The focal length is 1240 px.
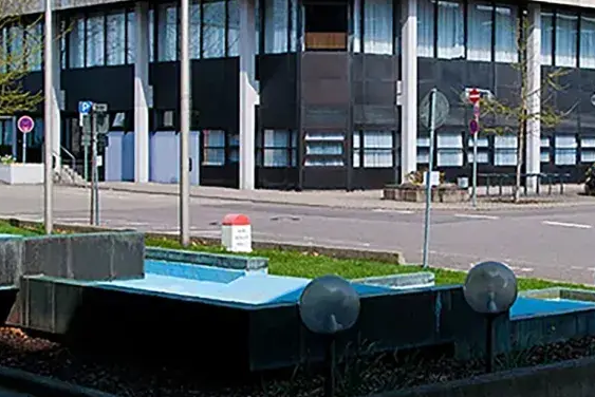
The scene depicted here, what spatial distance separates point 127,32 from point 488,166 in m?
16.2

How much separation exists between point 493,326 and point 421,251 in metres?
13.6

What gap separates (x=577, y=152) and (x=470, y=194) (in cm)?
1349

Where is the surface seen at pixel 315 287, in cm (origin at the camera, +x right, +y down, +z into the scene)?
(12, 56, 791)

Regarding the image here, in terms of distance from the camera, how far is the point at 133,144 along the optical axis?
5201 centimetres

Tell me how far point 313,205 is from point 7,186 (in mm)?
14329

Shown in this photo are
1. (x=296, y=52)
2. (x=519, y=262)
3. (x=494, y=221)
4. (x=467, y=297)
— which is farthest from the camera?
(x=296, y=52)

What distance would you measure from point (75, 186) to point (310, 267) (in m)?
32.0

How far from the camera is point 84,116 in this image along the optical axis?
33.3 meters

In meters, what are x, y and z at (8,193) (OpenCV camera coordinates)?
(-9.62, -0.19, 42.71)

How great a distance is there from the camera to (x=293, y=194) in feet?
142

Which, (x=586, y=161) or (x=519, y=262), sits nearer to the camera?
(x=519, y=262)

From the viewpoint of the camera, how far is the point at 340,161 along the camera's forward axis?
45.4m

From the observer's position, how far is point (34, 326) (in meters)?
11.4

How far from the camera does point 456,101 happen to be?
155 ft

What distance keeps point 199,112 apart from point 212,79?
1.50m

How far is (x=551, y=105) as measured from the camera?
168 ft

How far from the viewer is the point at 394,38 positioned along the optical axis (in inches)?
1811

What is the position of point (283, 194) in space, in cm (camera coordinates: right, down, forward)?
(-47, -13, 4336)

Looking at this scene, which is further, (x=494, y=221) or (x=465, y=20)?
(x=465, y=20)

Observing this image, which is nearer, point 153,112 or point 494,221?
point 494,221

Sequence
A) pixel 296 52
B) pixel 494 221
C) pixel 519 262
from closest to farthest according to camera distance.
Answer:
pixel 519 262
pixel 494 221
pixel 296 52

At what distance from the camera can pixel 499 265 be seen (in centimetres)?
940
